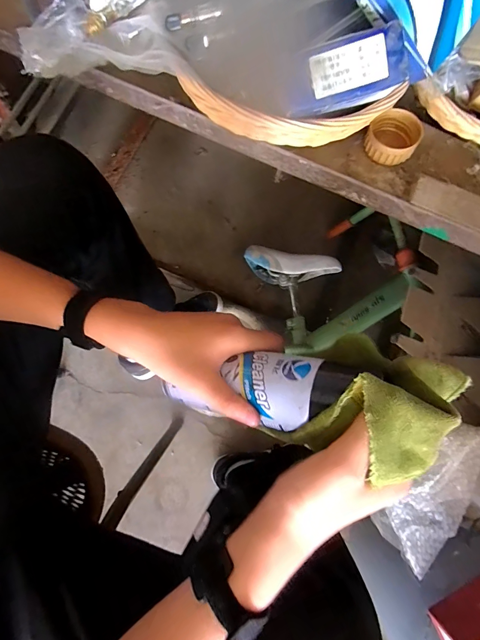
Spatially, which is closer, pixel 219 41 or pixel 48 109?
pixel 219 41

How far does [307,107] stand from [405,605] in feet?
2.14

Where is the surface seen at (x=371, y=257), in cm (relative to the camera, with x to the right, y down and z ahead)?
(34.4, -16.3, 89.2)

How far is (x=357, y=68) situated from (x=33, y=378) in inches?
19.01

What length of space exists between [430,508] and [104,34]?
2.116ft

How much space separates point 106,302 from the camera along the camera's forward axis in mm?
312

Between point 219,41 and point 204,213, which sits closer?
point 219,41

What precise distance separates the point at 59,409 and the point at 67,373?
0.09 metres

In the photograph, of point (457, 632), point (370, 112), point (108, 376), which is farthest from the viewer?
point (108, 376)

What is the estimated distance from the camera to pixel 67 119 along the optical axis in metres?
0.88

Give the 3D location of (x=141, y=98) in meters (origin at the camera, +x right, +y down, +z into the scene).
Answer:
(-0.091, -0.204, 0.315)

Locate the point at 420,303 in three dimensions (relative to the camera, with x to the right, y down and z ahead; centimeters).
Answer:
(31.3, -2.8, 59.3)

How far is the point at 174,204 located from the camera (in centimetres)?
93.5

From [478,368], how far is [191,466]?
2.026 ft

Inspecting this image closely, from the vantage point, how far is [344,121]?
0.26 meters

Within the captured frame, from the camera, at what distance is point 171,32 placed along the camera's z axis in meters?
0.27

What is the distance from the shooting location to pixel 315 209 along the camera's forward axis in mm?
900

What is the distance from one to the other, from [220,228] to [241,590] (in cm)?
81.2

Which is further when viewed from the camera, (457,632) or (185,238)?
(185,238)

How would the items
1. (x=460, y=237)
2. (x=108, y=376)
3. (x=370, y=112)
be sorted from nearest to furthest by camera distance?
(x=370, y=112), (x=460, y=237), (x=108, y=376)

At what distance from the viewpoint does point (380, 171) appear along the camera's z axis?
1.007 ft

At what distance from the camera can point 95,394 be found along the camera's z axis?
81.5 cm

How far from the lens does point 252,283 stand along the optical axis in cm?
90.2
